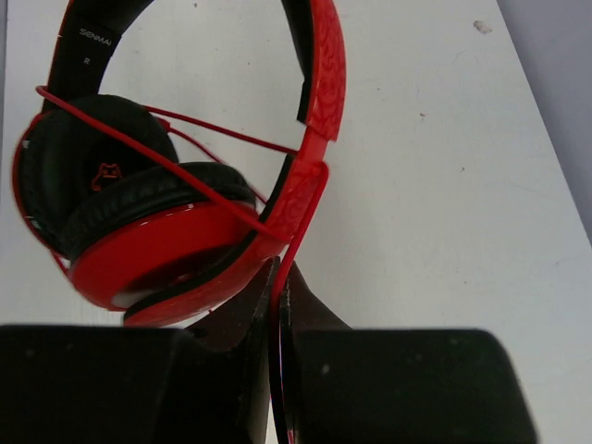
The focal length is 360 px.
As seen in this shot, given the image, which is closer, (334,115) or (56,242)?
(334,115)

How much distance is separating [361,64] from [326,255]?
27.6 centimetres

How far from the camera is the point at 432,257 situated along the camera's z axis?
1.413ft

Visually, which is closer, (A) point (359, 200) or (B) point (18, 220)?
(B) point (18, 220)

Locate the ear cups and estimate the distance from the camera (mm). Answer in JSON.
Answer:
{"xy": [157, 250], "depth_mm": 133}

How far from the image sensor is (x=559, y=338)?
43.7 cm

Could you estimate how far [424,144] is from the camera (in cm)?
47.6

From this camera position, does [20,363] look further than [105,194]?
No

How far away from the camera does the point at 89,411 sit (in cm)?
3.0

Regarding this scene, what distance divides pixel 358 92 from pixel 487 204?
0.22m

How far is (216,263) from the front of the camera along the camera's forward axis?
0.14 meters

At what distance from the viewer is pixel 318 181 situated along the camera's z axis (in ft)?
0.45

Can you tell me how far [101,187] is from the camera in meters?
0.18

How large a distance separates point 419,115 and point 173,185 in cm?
43.5

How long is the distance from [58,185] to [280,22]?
0.42 m

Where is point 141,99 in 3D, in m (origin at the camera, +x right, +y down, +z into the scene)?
(-0.176, -0.145, 0.408)

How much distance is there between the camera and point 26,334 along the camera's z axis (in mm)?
34

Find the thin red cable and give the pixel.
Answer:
[305, 217]

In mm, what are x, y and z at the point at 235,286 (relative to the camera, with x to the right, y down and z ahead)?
(-24, 24, 145)
